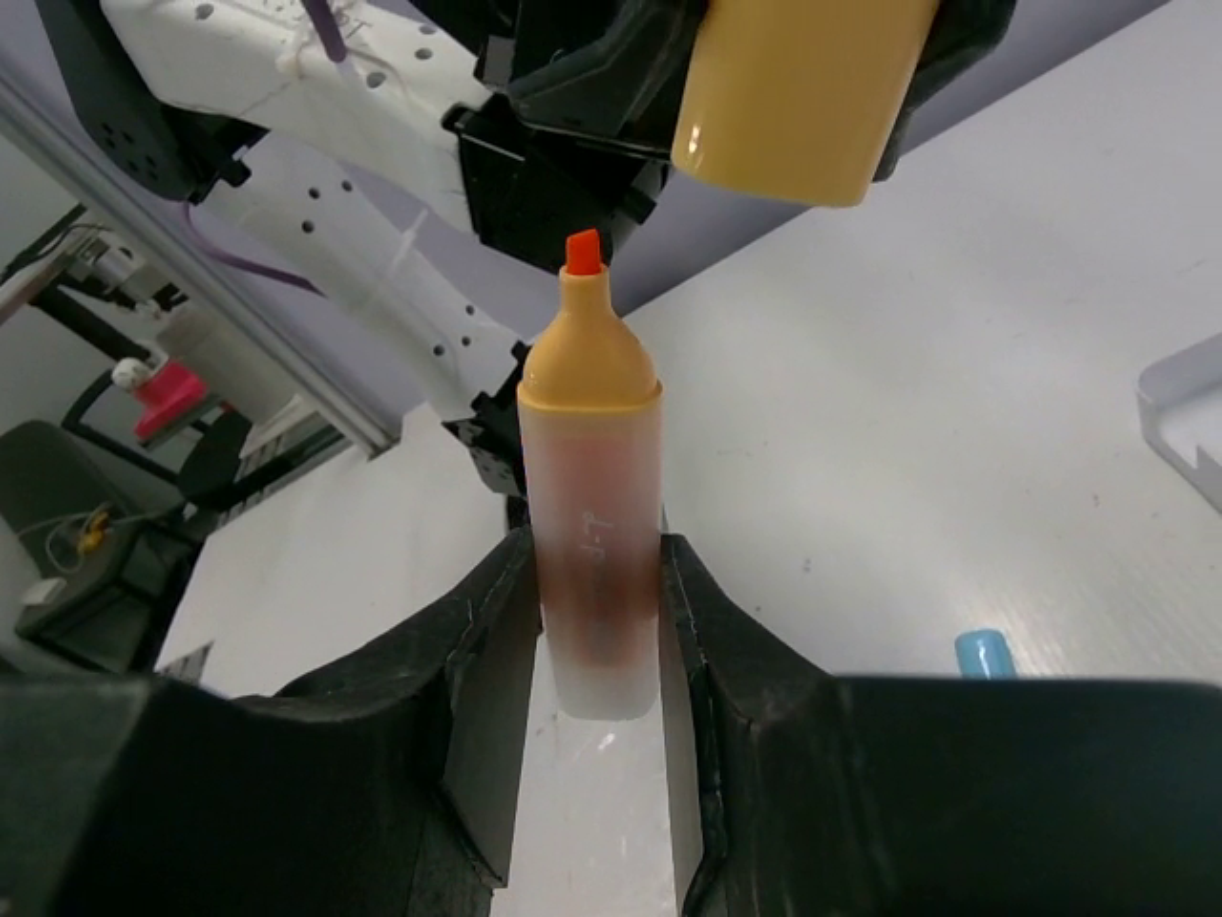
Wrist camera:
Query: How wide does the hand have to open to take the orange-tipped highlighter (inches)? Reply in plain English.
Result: Side to side, the width of the orange-tipped highlighter is about 0.9 inches.
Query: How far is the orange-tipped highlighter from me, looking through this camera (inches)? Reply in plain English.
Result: The distance between the camera and the orange-tipped highlighter comes out to 4.6 inches.
